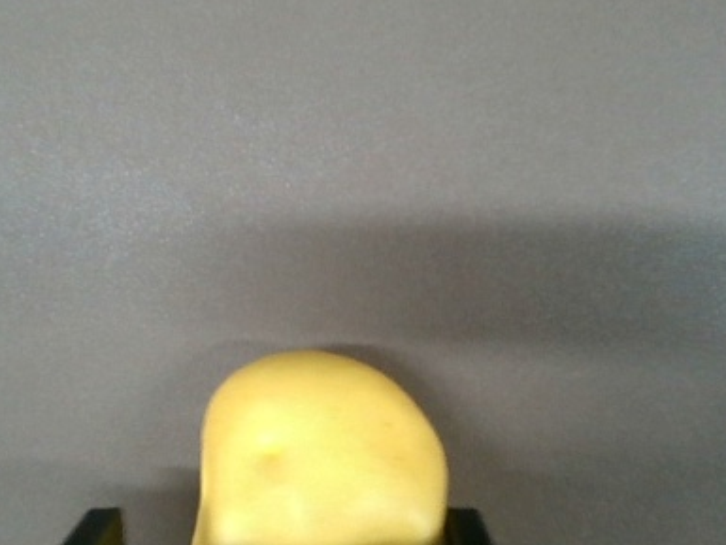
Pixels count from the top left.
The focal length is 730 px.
Question: Compute the depth of the spot at pixel column 172, row 500 in camera coordinates. (in inches) A rough figure will do. Answer in JSON.
Answer: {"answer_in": 7}

Question: Compute the depth of the potato seen at column 321, row 532 in camera coordinates. (in inches) A rough figure will do. Answer in JSON.
Answer: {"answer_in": 5}

Question: Compute the depth of the spot at pixel column 389, row 308 in camera coordinates. (in inches) A rough figure will do. Answer in JSON.
Answer: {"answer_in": 7}

Question: Compute the depth of the spot at pixel column 51, row 153 in camera coordinates. (in inches) A rough figure will do. Answer in JSON.
Answer: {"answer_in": 7}

Question: Compute the depth of the spot at pixel column 685, row 8 in camera coordinates. (in inches) A rough figure will do. Answer in JSON.
Answer: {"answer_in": 7}

Question: Compute the depth of the spot at pixel column 121, row 57 in camera coordinates. (in inches) A rough figure will do. Answer in JSON.
Answer: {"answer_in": 7}

Question: Could you estimate how far the spot at pixel column 444, row 131 is from the camera (inches)? A rough figure will do. Answer in JSON.
Answer: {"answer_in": 7}

